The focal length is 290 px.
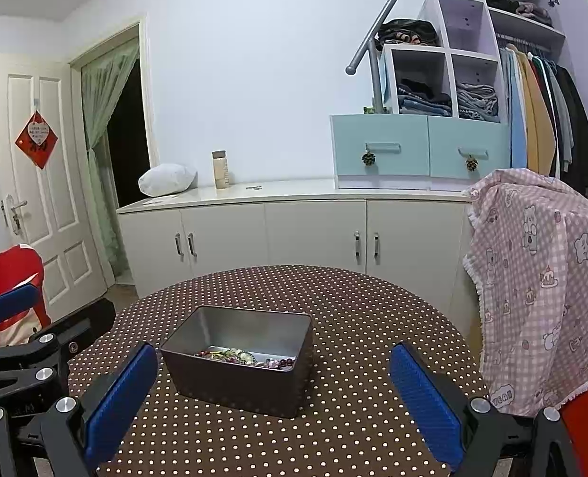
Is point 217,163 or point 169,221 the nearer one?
point 169,221

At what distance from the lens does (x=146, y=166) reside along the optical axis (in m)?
2.12

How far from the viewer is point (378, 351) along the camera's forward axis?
1.101 feet

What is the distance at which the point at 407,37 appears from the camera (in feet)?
2.97

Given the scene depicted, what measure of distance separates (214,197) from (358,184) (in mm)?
588

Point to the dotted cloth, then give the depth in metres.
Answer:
[273,475], 0.185 metres

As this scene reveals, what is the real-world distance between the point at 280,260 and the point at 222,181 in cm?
58.3

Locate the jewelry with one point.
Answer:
(247, 358)

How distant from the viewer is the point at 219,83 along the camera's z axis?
143.1 centimetres

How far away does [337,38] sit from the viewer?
4.041 ft

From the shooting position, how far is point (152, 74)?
1482 millimetres

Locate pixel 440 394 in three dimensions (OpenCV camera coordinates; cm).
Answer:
(4.5, 4.5, 7.1)

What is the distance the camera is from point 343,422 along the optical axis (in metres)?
0.24

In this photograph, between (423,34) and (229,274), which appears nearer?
(229,274)

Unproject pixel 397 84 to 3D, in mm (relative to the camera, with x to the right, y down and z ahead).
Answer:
(406, -600, 974)

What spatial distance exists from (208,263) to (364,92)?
1.11 m

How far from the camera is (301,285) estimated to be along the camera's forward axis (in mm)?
523

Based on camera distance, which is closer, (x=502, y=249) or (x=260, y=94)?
(x=502, y=249)

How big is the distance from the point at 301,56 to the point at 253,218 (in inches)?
35.69

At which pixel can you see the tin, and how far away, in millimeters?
(238, 388), 248 millimeters
